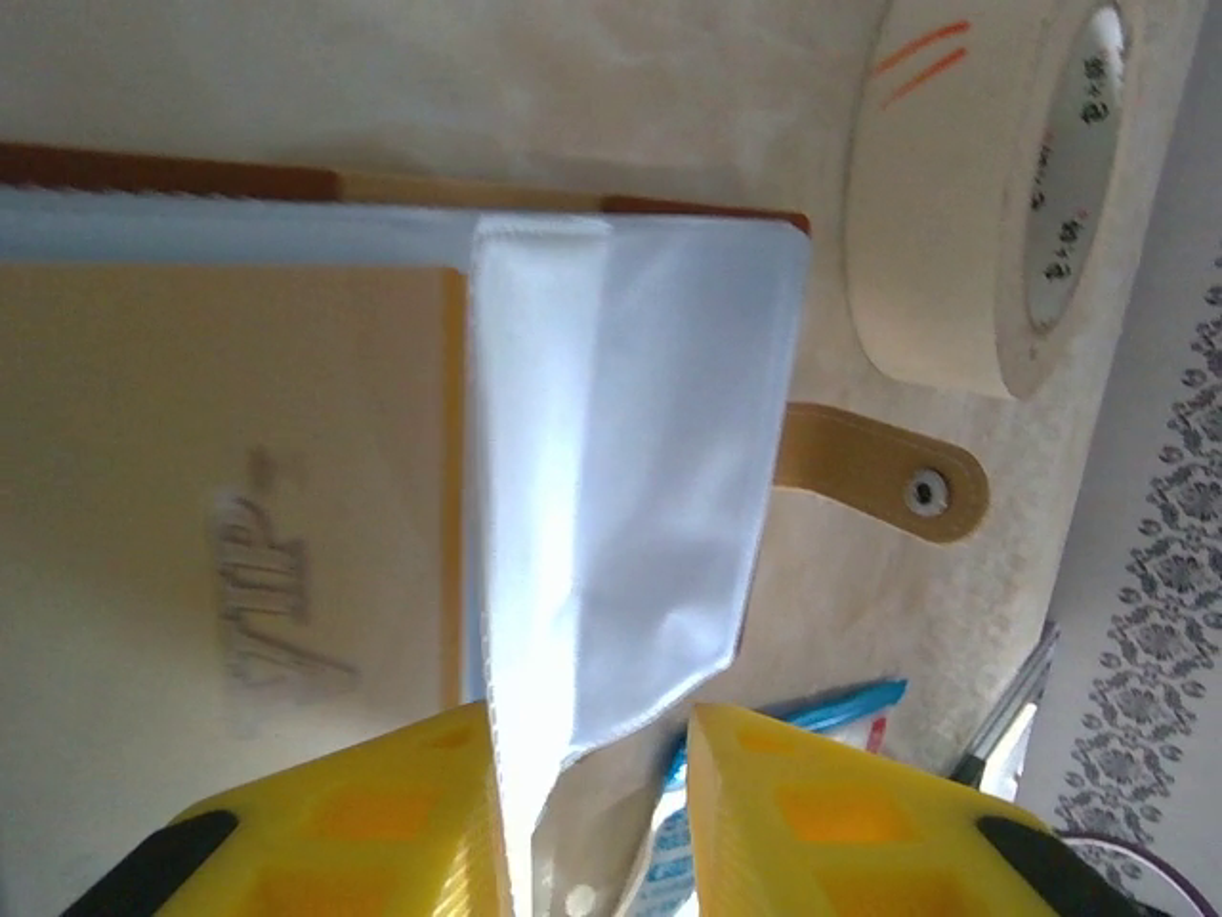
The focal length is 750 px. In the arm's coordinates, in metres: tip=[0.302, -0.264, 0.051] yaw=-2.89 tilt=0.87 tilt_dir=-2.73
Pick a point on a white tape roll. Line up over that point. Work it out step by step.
White tape roll: pixel (990, 104)
Spot straight below the gripper: (475, 664)
Offset right in the picture ≈ 0.124 m
Offset up in the picture ≈ 0.084 m
Picture right, in the arm's axes = (cos(yaw), sin(yaw)) = (cos(-2.89), sin(-2.89)) = (-0.969, -0.249)
Picture up, in the arm's axes = (-sin(yaw), cos(yaw)) = (0.249, -0.969)
Move = offset right * picture right + offset up * picture up = 0.124 * (-0.969, -0.249) + 0.084 * (0.249, -0.969) = (-0.099, -0.112) m
Goal = tip + move = (0.302, -0.264) + (-0.099, -0.112) = (0.203, -0.376) m
Distance to move = sqrt((-0.099)^2 + (-0.112)^2) = 0.149 m
Lined up before moving (within 0.02 m)? 0.149 >= 0.02, so no
